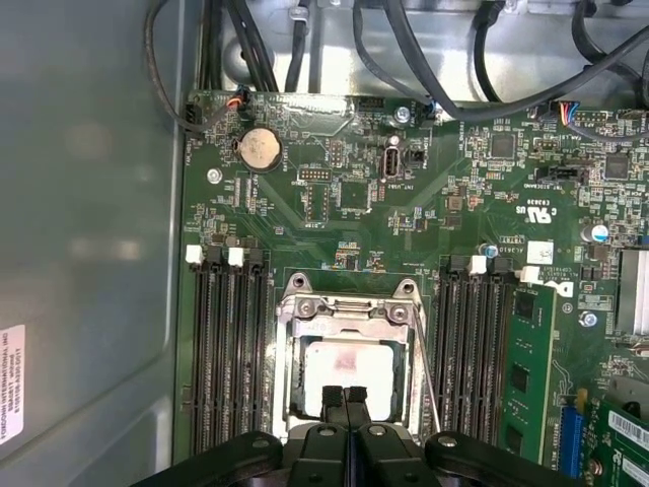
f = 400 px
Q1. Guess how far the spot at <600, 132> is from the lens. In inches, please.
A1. Estimated at 7.9 inches.

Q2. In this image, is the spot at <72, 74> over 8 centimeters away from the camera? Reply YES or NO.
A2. YES

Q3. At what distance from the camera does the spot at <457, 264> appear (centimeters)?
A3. Approximately 19.4 centimeters.

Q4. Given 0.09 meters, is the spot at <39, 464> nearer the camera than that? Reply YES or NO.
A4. NO

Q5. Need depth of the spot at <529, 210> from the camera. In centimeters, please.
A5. Its depth is about 20.3 centimeters.

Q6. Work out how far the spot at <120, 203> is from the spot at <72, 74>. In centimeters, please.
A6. Around 4.9 centimeters.

